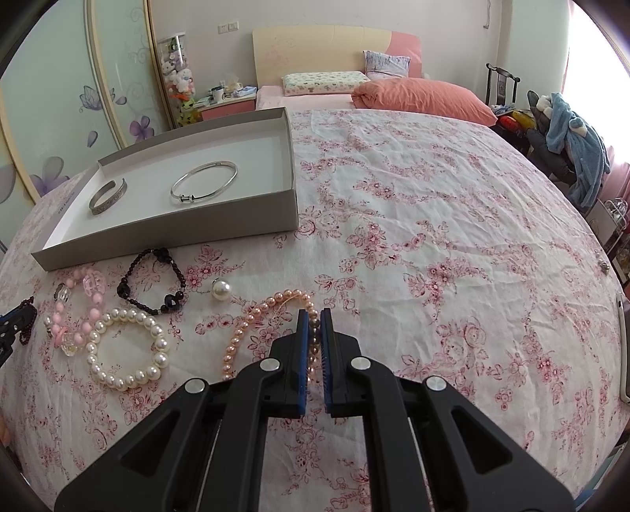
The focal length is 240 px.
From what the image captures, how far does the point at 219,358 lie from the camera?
0.377ft

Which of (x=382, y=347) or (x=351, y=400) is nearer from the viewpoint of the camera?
(x=351, y=400)

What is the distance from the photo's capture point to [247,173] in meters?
0.22

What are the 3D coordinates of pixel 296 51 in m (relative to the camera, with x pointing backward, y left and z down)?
(-1.459, 0.149, -1.671)

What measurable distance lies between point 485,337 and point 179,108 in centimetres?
234.0

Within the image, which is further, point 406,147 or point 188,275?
point 406,147

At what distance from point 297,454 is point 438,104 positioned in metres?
1.25

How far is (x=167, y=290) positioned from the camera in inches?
5.63

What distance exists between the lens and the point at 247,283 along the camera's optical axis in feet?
0.48

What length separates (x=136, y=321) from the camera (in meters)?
0.12

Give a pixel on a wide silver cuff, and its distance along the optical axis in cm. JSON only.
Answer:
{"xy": [108, 196], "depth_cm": 23.1}

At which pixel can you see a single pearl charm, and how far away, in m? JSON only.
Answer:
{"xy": [221, 290], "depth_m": 0.133}

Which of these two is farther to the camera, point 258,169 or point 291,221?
point 258,169

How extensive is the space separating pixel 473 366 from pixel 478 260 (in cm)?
8.2

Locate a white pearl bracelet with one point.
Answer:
(128, 347)

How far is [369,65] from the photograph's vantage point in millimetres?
1526

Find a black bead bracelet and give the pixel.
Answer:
[154, 282]

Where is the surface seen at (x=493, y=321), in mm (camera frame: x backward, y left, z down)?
(-119, -113, 41)

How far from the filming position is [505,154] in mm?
284

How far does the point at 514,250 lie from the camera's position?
0.15 metres

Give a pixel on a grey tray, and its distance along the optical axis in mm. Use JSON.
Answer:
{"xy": [165, 232], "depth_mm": 150}

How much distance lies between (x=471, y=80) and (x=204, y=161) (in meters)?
2.96

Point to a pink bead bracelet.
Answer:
[75,315]
